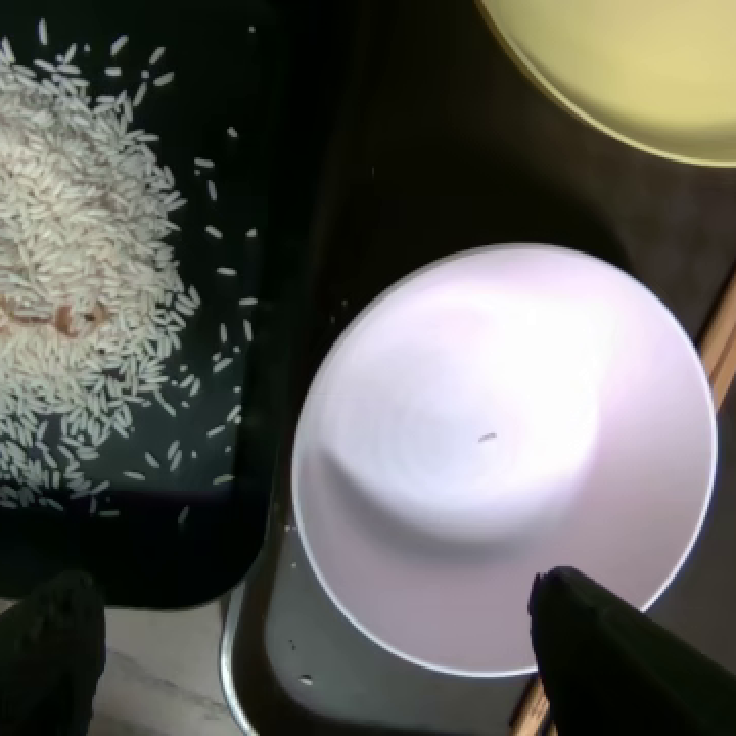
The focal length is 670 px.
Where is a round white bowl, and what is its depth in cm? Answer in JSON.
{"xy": [506, 436], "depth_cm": 22.3}
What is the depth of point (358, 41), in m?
0.204
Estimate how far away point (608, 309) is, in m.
0.187
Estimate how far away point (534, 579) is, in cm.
21.9
